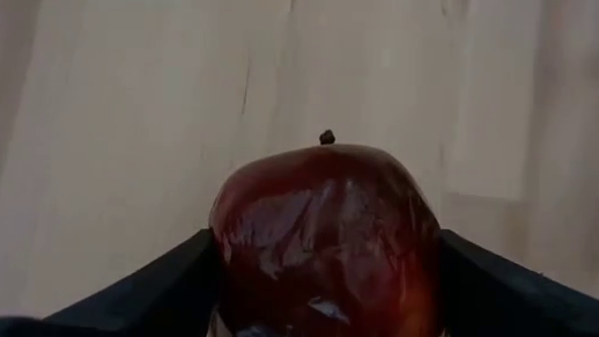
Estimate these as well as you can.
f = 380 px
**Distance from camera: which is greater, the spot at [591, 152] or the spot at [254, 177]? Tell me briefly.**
The spot at [591, 152] sits farther back.

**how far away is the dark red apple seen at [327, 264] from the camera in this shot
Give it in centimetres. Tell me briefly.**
Roughly 8.3cm from the viewpoint.

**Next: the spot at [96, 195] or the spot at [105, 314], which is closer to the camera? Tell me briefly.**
The spot at [105, 314].

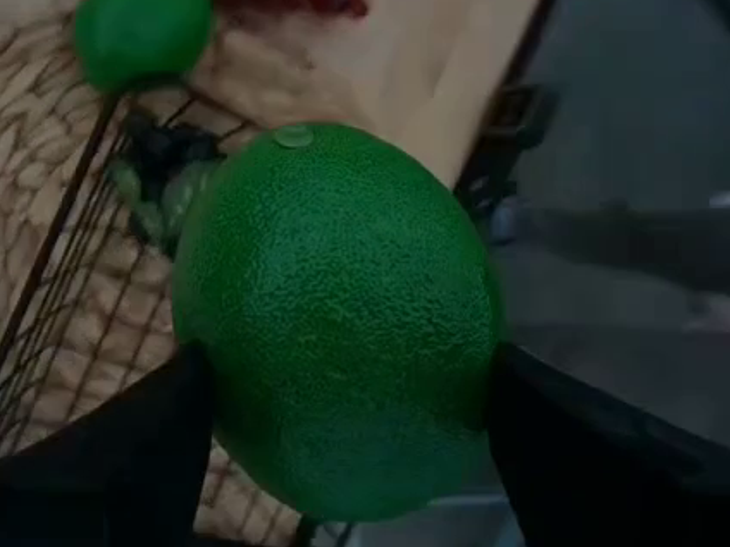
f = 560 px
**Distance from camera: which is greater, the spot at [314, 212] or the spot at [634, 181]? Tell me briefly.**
The spot at [634, 181] sits farther back.

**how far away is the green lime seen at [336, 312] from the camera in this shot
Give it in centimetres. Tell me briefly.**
Roughly 9.1cm from the viewpoint.

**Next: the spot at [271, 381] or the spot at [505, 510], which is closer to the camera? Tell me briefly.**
The spot at [271, 381].

